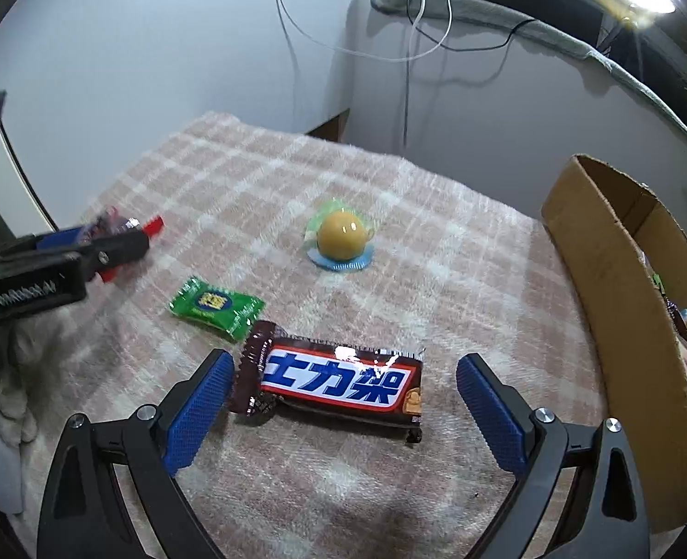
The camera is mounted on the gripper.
How far is the spot at pixel (344, 214) from me, looking through this camera?
A. 5.8 cm
B. 23.4 cm
C. 14.7 cm
D. 9.3 cm
C
how far is it the spot at pixel (184, 216) to the spot at pixel (207, 82)
A. 43.2 cm
B. 22.3 cm
B
Is the spot at pixel (334, 307) farther from the camera than the spot at pixel (329, 148), or is it the other way around?
A. the spot at pixel (334, 307)
B. the spot at pixel (329, 148)
B
Depth reading at the spot at pixel (496, 189)?
A. 14.3 cm
B. 53.9 cm
C. 34.6 cm
D. 22.3 cm
B
Guess how far the spot at pixel (184, 216) is from the lens.
A. 16.9 cm
B. 8.1 cm
A
